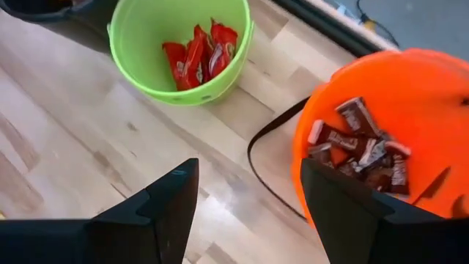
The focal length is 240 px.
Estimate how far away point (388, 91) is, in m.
0.249
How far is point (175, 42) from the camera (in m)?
0.341
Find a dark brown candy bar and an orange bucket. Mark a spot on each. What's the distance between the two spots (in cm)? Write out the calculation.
Dark brown candy bar: at (352, 109), depth ≈ 29.2 cm
Orange bucket: at (411, 83), depth ≈ 22.1 cm
Gap across the image ≈ 2.7 cm
Depth gap = 29.2 − 22.1 = 7.1 cm
Straight-line distance = √(gap across the image² + depth gap²) = √(2.7² + 7.1²) = 7.6 cm
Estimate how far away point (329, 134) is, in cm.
30.5
